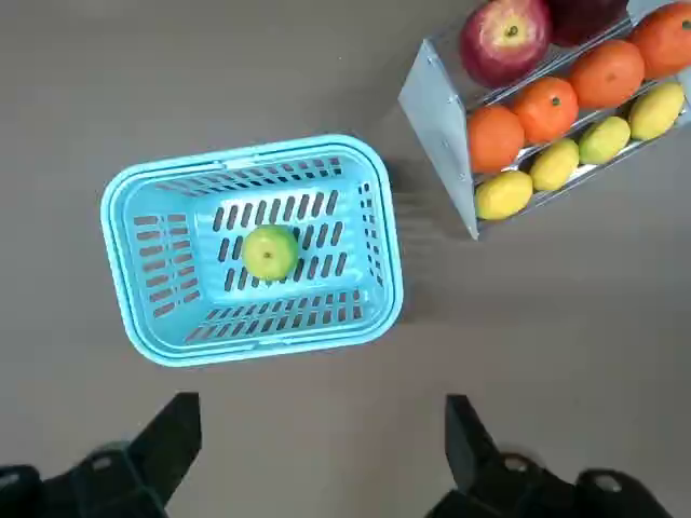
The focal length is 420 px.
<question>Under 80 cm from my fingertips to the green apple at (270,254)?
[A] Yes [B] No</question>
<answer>[A] Yes</answer>
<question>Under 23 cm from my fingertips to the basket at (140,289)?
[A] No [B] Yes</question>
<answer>[A] No</answer>
